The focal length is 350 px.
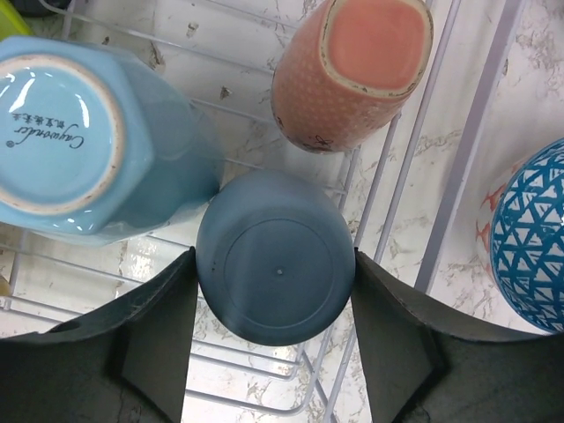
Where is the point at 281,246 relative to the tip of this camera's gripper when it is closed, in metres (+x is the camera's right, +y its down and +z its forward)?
(0.002, -0.009, -0.032)

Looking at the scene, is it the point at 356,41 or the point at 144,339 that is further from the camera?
the point at 356,41

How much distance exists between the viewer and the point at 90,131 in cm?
10.2

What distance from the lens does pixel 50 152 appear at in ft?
0.34

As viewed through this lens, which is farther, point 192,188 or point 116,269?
point 116,269

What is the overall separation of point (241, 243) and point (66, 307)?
0.655ft

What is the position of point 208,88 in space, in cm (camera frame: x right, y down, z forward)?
(-4.8, -8.3, 23.0)

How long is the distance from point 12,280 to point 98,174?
20.2cm

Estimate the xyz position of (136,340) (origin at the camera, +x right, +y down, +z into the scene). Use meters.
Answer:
(-0.032, 0.029, 0.077)

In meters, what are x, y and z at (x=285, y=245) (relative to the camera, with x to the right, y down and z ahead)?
(0.002, 0.011, 0.117)

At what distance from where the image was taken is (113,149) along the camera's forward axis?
0.10m

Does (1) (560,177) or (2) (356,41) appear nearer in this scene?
(2) (356,41)

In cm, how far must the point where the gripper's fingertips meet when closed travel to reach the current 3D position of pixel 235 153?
11.0

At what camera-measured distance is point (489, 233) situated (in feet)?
0.62

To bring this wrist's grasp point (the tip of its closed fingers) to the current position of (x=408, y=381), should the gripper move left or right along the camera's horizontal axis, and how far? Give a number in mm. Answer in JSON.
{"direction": "right", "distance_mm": 32}

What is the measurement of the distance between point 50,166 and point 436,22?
24.4cm

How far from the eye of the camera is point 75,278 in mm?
243

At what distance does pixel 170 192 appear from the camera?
12.3 cm

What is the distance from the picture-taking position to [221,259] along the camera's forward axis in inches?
4.60

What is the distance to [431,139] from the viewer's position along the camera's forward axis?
9.39 inches

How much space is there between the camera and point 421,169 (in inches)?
9.48

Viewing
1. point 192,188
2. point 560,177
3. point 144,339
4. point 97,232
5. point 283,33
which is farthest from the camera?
point 283,33

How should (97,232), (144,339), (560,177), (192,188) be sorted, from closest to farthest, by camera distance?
(144,339) → (97,232) → (192,188) → (560,177)

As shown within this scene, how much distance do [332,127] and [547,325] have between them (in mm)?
149

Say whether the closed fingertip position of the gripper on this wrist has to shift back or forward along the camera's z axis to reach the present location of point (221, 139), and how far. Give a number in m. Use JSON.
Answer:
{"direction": "forward", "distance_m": 0.085}

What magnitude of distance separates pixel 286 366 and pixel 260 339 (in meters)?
0.15

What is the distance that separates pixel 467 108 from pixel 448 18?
0.200 ft
